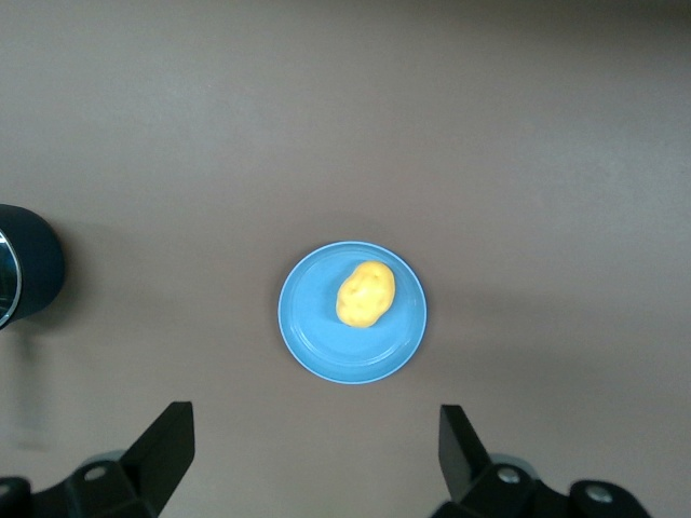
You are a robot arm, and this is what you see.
In this image, the depth of the spot at pixel (601, 287) is roughly 57 centimetres.
The actual distance between the spot at pixel (207, 40) and the potato at (366, 291) is close to 38 centimetres.
Measured from the camera, the spot at pixel (647, 322) is 57 centimetres away.
The distance between the lens and the potato at (366, 291) is 52 centimetres.
In the real scene, the spot at pixel (431, 410) and the spot at pixel (647, 322) are separated by 32 centimetres, point to point.
The camera is separated from the spot at pixel (431, 410) by 60 centimetres.
The distance from the camera to the spot at pixel (366, 322) is 54 centimetres.
